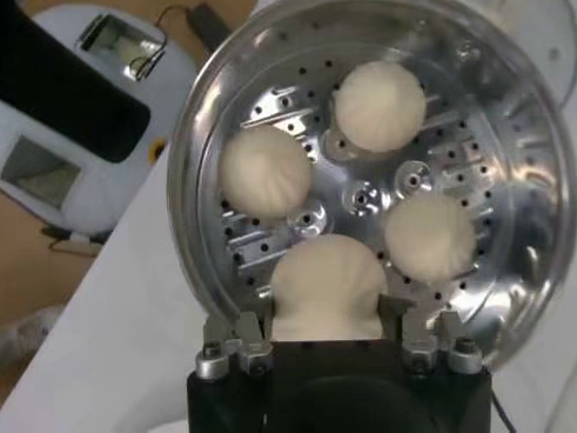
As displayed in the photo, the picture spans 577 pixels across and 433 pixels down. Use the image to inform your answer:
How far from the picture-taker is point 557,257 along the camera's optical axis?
0.840ft

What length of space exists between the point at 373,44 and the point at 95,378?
0.470m

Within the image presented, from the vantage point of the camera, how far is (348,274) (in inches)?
9.03

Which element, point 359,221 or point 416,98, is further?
point 359,221

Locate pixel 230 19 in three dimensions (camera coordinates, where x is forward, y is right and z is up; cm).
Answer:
(131.5, -19.0, 65.6)

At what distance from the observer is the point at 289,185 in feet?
1.025

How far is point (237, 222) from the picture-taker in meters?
0.335

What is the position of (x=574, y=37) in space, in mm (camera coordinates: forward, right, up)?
(522, 408, 256)

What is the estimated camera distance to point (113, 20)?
108.1 centimetres

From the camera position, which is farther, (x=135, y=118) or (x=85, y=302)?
(x=135, y=118)

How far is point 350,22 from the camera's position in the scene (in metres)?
0.321

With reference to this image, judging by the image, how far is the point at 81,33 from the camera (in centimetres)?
107.0

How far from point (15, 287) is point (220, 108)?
119.4 centimetres

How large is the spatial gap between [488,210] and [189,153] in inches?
10.05

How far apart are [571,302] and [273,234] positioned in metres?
0.428

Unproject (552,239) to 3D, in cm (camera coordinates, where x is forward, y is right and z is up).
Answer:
(26.3, 19.1, -1.6)

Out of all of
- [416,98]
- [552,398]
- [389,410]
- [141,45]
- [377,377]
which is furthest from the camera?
[141,45]

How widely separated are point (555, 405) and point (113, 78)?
117.8 centimetres

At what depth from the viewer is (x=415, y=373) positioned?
13.9cm

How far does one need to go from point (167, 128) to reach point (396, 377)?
3.238ft

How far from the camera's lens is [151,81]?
3.397 ft

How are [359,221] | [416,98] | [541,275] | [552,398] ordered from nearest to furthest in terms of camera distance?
[541,275]
[416,98]
[359,221]
[552,398]

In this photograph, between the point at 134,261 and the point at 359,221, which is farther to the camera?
the point at 134,261
